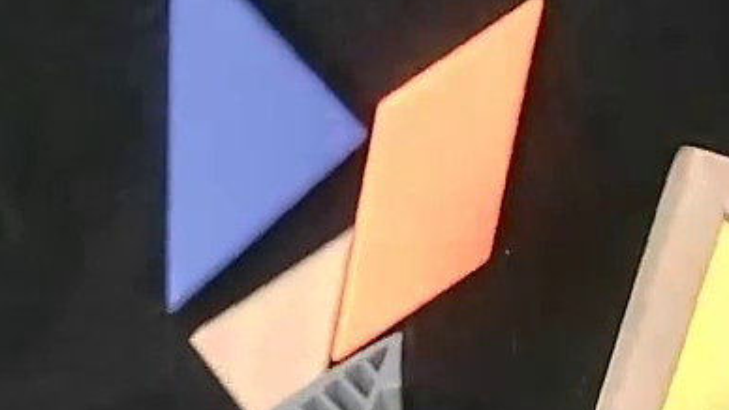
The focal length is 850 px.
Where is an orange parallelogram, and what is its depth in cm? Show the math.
Location: (438, 177)
Edges: (365, 164), (505, 193)
Size in pixels = √((505 - 365)² + (193 - 164)²) = 143 px
Real size ≈ 2.6 cm
Depth = focal length · real size / size in pixels = 850 · 2.6 / 143 = 15.5 cm
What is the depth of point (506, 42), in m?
0.15
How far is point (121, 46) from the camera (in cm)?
14.6
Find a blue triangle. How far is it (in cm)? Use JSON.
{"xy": [241, 119], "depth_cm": 14.1}
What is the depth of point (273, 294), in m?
0.15
